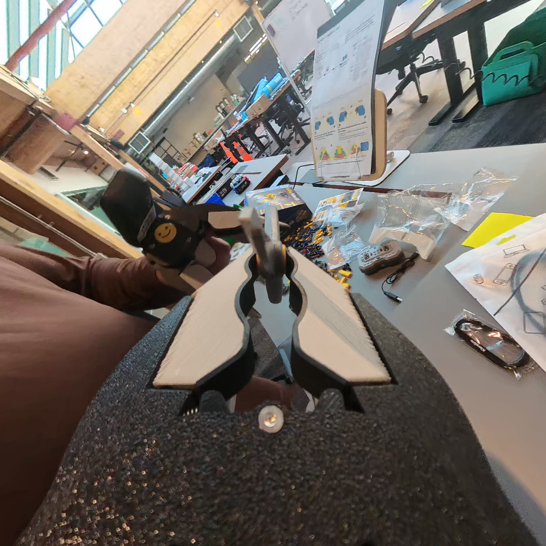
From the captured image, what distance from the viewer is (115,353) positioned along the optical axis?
0.300 m

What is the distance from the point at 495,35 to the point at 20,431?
11.840ft

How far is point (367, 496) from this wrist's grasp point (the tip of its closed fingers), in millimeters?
125

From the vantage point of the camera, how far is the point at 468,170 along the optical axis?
581 millimetres

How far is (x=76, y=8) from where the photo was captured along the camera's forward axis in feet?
13.766

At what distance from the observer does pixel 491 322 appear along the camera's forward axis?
0.309m

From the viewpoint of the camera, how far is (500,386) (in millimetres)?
270

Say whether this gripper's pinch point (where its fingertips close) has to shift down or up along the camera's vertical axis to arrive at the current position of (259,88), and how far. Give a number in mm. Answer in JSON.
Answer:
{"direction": "up", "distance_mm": 2864}

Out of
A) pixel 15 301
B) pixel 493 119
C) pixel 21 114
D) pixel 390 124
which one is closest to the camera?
pixel 15 301

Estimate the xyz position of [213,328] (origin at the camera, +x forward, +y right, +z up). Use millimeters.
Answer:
(80, -21, -19)

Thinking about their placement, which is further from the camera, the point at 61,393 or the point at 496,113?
the point at 496,113

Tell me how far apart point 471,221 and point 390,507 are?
615mm

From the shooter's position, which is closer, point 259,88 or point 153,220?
point 153,220

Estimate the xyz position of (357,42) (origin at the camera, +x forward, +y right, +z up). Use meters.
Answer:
(0.637, 0.236, 0.641)

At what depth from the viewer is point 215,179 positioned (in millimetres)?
3610

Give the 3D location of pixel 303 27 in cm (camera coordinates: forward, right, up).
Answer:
(295.7, 39.8, 317.0)

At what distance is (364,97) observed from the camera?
647mm

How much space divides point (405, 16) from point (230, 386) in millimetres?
2672

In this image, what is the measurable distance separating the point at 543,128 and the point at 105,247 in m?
2.523

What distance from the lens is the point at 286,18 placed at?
112.06 inches

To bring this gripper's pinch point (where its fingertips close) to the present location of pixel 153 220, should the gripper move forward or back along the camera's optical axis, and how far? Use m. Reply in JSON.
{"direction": "forward", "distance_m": 0.113}

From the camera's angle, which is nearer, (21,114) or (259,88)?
(259,88)

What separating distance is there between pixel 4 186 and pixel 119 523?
1.658 m

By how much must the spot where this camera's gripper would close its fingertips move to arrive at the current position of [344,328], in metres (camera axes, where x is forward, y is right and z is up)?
(-0.073, 0.025, -0.033)

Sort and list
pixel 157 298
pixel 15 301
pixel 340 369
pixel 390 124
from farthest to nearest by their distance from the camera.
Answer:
1. pixel 390 124
2. pixel 157 298
3. pixel 15 301
4. pixel 340 369

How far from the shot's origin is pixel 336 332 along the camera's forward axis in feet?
0.257
